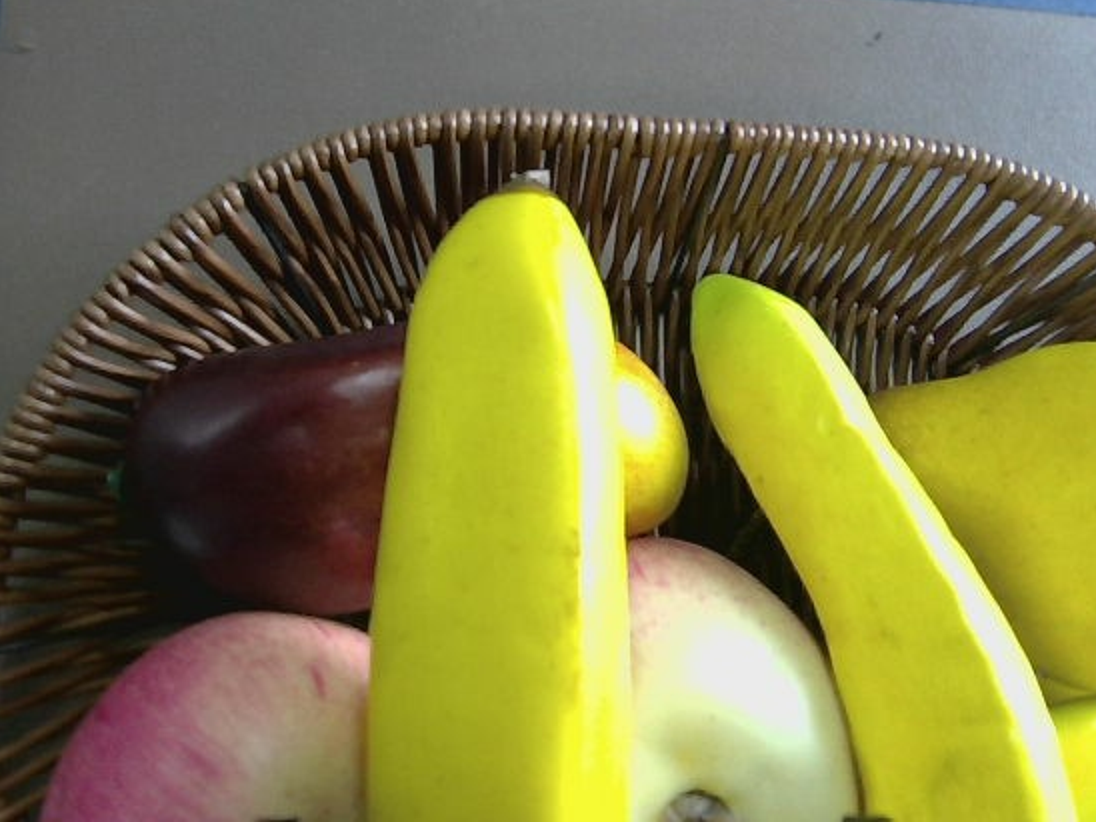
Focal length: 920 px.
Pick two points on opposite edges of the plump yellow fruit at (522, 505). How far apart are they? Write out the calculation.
Real span ≈ 4.0 cm
Edge pixels: (385, 505), (623, 505)
Apparent span = 623 − 385 = 238 px
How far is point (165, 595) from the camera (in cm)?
21.7
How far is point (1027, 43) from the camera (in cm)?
26.8
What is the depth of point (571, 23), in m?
0.254
